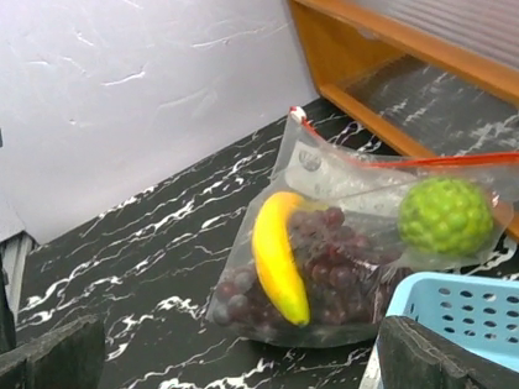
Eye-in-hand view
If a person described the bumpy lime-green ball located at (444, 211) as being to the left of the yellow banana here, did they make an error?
Yes.
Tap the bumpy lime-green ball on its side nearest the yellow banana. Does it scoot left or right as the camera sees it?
Right.
